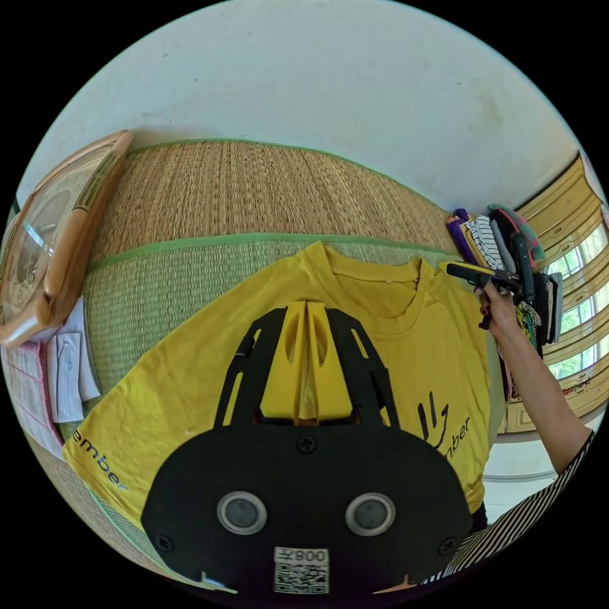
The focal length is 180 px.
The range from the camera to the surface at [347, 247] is 23.1 centimeters.
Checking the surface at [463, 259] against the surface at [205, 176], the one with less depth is the surface at [205, 176].
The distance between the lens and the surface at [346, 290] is 20.4 centimeters.
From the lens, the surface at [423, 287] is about 27.4 centimeters away.
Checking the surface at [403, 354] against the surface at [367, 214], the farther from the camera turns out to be the surface at [367, 214].
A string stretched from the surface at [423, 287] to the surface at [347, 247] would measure 16.1 centimeters.
